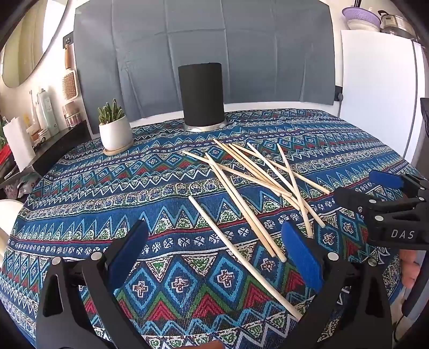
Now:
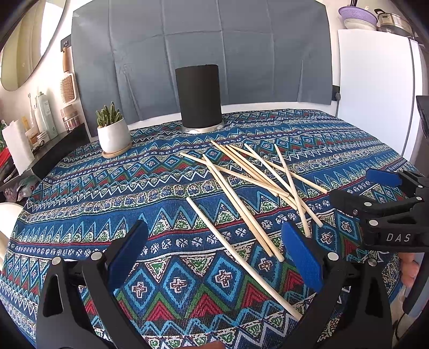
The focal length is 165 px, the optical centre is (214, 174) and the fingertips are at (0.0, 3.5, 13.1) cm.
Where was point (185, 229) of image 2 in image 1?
[187, 228]
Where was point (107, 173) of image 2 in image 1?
[108, 171]
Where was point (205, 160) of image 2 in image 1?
[208, 158]
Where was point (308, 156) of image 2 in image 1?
[310, 156]
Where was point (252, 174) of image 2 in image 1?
[255, 173]
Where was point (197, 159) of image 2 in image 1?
[200, 157]
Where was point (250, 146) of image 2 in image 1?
[253, 145]
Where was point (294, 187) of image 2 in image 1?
[297, 187]
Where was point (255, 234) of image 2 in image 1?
[257, 234]
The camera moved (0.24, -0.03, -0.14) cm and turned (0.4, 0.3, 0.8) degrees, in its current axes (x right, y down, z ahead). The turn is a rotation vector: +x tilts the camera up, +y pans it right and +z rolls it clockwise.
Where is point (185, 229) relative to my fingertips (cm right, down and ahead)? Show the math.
Match in image 1: (187, 228)
Lens distortion: small
With the camera's turn undone = (187, 228) rotated by (-0.4, -0.3, -0.8) degrees = (187, 230)
Parallax in x = 187 - 185 = 2 px, too small to triangulate
Depth: about 16.2 cm
Right of the camera: about -2.9 cm
Down from the camera: about 5.6 cm
From the fingertips = (right, down, depth) - fingertips = (-2.9, 5.6, 16.2) - (0.0, 3.5, 13.1) = (-2.9, 2.1, 3.1) cm
Between the fingers? no
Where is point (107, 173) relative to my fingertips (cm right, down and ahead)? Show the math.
Match in image 1: (108, 171)
Lens distortion: too large to triangulate
Depth: about 27.2 cm
Right of the camera: about -20.6 cm
Down from the camera: about -0.3 cm
From the fingertips = (right, down, depth) - fingertips = (-20.6, -0.3, 27.2) - (0.0, 3.5, 13.1) = (-20.6, -3.8, 14.1) cm
Between the fingers? no
